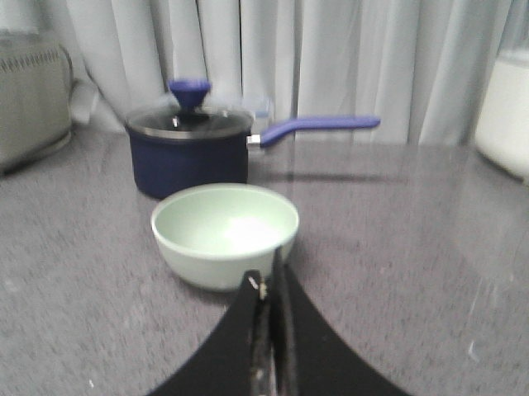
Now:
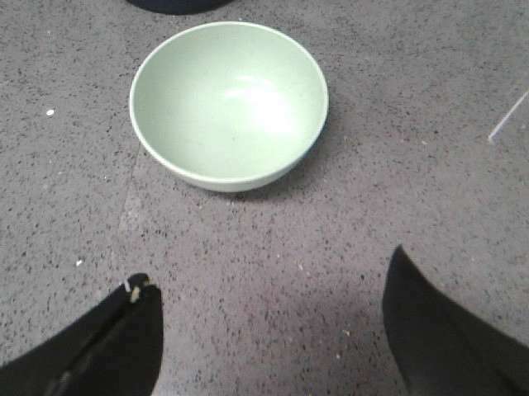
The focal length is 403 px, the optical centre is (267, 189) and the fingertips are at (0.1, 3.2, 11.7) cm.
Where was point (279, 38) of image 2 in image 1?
[262, 196]
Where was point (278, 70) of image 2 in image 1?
[262, 217]
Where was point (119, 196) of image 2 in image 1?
[127, 306]
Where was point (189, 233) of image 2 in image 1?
[185, 330]
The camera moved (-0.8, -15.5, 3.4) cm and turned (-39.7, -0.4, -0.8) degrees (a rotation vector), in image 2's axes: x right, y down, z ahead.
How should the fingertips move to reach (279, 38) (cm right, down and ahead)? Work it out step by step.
In image 1: (262, 196)
Lens distortion: small
Corrected for the turn = (262, 196) rotated by (39.7, 0.4, 0.8) degrees = (266, -134)
Disparity in y = -134 - 38 = -172 px
Pixels from centre = -134 - 189 = -323 px
Depth = (focal length * move down - pixels from centre * move ahead) / disparity = (403 * (-15.5) - (-323) * 3.4) / (-172) = (-6246.5 - (-1098.2)) / (-172) = -5148.3 / (-172) = 29.9 cm
Right of the camera = (x - centre x) * depth / focal length = (279 - 267) * 29.9 / 403 = 0.9 cm
Down from the camera = (y - centre y) * depth / focal length = (38 - 189) * 29.9 / 403 = -11.2 cm
Offset = (right, down, depth) - fingertips = (0.9, -11.2, 29.9) - (0.1, 3.2, 11.7) = (0.8, -14.4, 18.2) cm
Between the fingers? no
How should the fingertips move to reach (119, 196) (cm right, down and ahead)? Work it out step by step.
In image 1: (127, 306)
Lens distortion: small
Corrected for the turn = (127, 306) rotated by (39.7, 0.4, 0.8) degrees = (124, 12)
Disparity in y = 12 - 196 = -184 px
Pixels from centre = 12 - 189 = -177 px
Depth = (focal length * move down - pixels from centre * move ahead) / disparity = (403 * (-15.5) - (-177) * 3.4) / (-184) = (-6246.5 - (-601.8)) / (-184) = -5644.7 / (-184) = 30.7 cm
Right of the camera = (x - centre x) * depth / focal length = (119 - 267) * 30.7 / 403 = -11.3 cm
Down from the camera = (y - centre y) * depth / focal length = (196 - 189) * 30.7 / 403 = 0.5 cm
Offset = (right, down, depth) - fingertips = (-11.3, 0.5, 30.7) - (0.1, 3.2, 11.7) = (-11.4, -2.7, 19.0) cm
Between the fingers? no
